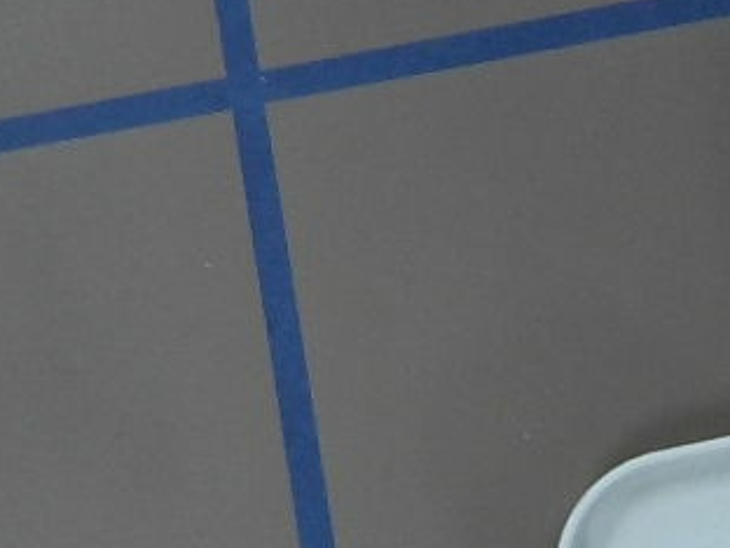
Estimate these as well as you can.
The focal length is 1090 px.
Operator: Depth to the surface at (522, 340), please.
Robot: About 12.1 in from the camera.
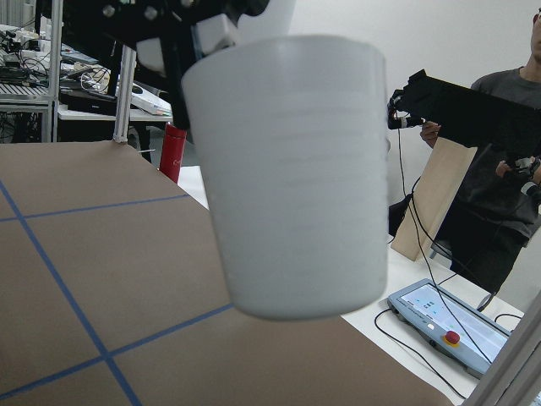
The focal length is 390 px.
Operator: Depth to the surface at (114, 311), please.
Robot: About 24.4 in from the camera.
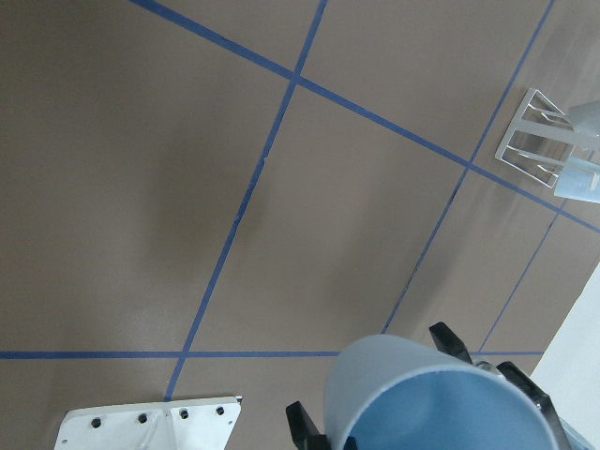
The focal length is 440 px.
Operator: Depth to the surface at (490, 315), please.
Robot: About 40.9 in from the camera.
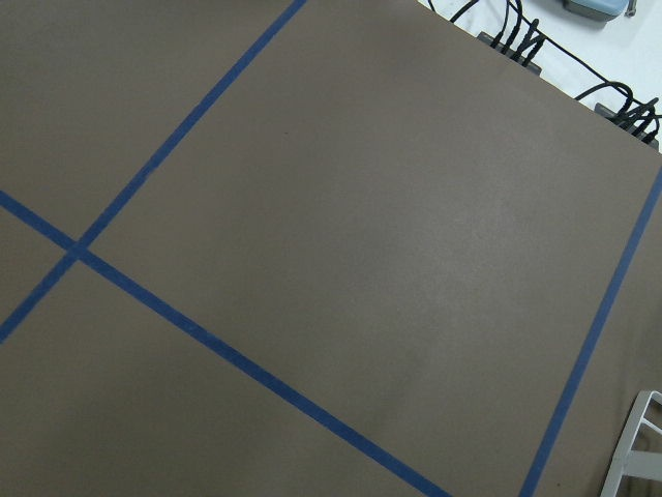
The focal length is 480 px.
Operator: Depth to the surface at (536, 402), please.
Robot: About 15.3 in from the camera.
